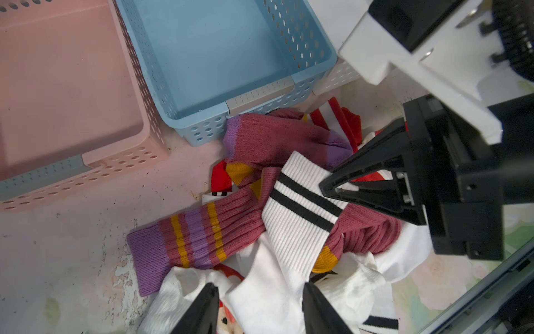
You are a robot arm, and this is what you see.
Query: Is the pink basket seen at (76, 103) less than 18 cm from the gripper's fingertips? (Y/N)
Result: N.
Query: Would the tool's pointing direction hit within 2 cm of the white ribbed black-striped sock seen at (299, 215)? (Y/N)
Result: N.
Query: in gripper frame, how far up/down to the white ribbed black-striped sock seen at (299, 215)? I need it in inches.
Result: The up/down offset of the white ribbed black-striped sock seen at (299, 215) from the tool axis, in the end effector's frame, is 1.2 in down.
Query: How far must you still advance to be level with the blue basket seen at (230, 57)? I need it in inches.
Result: About 11.2 in, forward only.
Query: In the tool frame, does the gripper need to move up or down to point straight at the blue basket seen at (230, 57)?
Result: To aim directly at the blue basket seen at (230, 57), the end effector must shift, in its own frame, up.
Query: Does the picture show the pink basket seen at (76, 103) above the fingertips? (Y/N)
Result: Y.
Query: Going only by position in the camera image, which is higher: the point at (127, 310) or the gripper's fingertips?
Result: In the camera image, the gripper's fingertips appear higher than the point at (127, 310).
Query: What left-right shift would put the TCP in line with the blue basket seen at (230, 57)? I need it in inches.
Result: For the blue basket seen at (230, 57): 1.9 in left.
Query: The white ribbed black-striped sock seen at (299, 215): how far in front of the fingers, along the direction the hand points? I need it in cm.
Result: Close to 9.3 cm.
